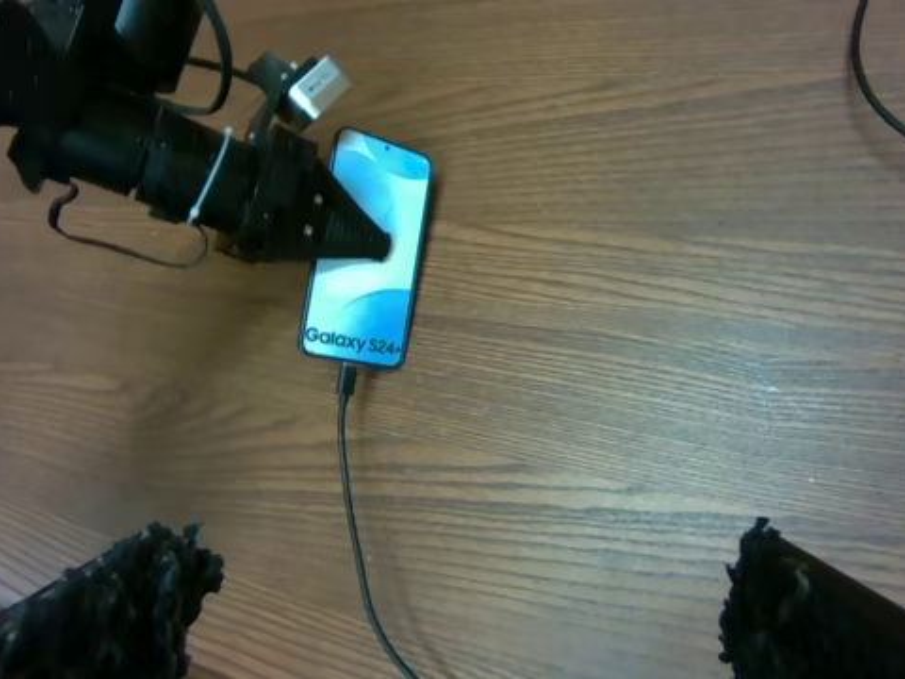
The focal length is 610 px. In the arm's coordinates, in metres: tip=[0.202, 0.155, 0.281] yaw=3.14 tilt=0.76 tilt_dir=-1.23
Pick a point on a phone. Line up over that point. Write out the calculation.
Phone: pixel (361, 293)
Spot straight below the gripper: (626, 526)
Gap right in the picture ≈ -0.169 m
Gap up in the picture ≈ 0.155 m
Picture right, in the arm's axes = (cos(yaw), sin(yaw)) = (cos(3.14), sin(3.14)) = (-1.000, 0.002)
Picture up, in the arm's axes = (-sin(yaw), cos(yaw)) = (-0.002, -1.000)
Move = gap right · picture right + gap up · picture up = -0.169 · (-1.000, 0.002) + 0.155 · (-0.002, -1.000) = (0.169, -0.155) m
Target = tip + move = (0.202, 0.155) + (0.169, -0.155) = (0.371, 0.000) m
Distance to move = √(0.169² + (-0.155)²) = 0.229 m
Lined up before the move (within 0.02 m)? 0.229 ≥ 0.02, so no
